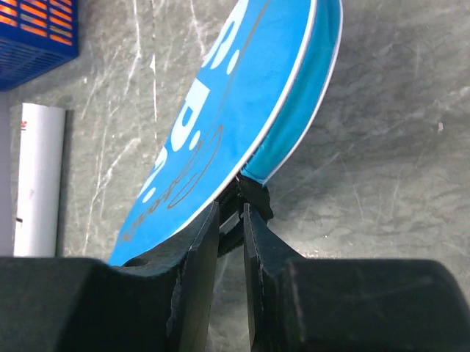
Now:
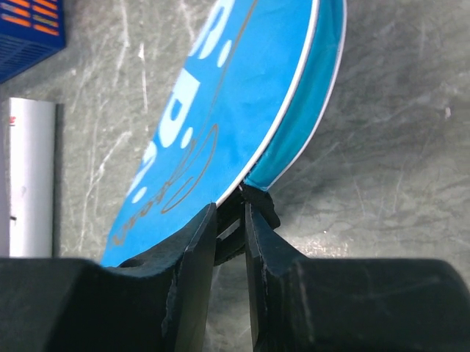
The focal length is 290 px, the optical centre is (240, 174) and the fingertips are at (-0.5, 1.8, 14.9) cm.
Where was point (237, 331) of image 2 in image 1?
[239, 332]
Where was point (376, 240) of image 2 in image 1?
[374, 245]
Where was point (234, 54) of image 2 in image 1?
[241, 61]
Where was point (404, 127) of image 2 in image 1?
[400, 140]
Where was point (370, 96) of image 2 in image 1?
[369, 110]
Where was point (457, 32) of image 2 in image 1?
[448, 55]
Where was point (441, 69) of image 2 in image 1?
[435, 87]
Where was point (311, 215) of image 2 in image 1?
[313, 221]
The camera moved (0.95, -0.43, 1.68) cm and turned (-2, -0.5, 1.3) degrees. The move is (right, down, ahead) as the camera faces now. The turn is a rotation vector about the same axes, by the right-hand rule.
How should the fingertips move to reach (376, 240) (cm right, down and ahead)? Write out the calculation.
Same point in image 1: (374, 245)
Lens distortion: small
With the camera's turn undone = (374, 245) rotated by (2, 0.5, -1.3) degrees = (377, 232)
Disparity in y = 232 − 240 = -8 px, too small to triangulate
Depth ≈ 24.5 cm
Right of the camera ≈ 11.6 cm
Down from the camera ≈ 5.7 cm
From the fingertips = (right, down, depth) − fingertips = (11.6, 5.7, 24.5) − (-0.5, 1.8, 14.9) = (12.1, 3.9, 9.6) cm
Between the fingers? no
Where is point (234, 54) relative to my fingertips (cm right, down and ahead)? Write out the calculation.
Same point in image 1: (241, 61)
Lens distortion: small
With the camera's turn undone = (241, 61) rotated by (2, 0.5, -1.3) degrees = (241, 49)
Disparity in x = 241 − 234 = 7 px, too small to triangulate
Depth ≈ 20.0 cm
Right of the camera = (x − centre x) × depth ÷ focal length = (234 − 240) × 20.0 ÷ 290 = -0.4 cm
Down from the camera = (y − centre y) × depth ÷ focal length = (54 − 174) × 20.0 ÷ 290 = -8.3 cm
From the fingertips = (right, down, depth) − fingertips = (-0.4, -8.3, 20.0) − (-0.5, 1.8, 14.9) = (0.1, -10.1, 5.1) cm
Between the fingers? no
